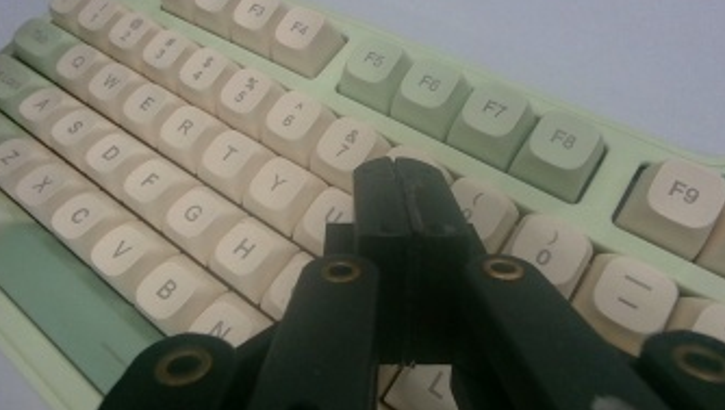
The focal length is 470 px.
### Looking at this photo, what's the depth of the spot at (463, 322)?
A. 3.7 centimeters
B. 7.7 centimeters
B

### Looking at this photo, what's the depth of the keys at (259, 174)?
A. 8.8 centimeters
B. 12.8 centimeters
B

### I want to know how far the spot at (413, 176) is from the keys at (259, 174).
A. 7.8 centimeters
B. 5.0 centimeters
B

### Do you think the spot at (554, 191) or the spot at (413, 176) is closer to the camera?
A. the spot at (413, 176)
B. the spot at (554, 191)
A

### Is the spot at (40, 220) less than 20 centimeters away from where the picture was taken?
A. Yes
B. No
A

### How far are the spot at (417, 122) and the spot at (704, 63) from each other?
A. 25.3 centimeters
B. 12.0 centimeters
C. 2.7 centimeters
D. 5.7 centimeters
B

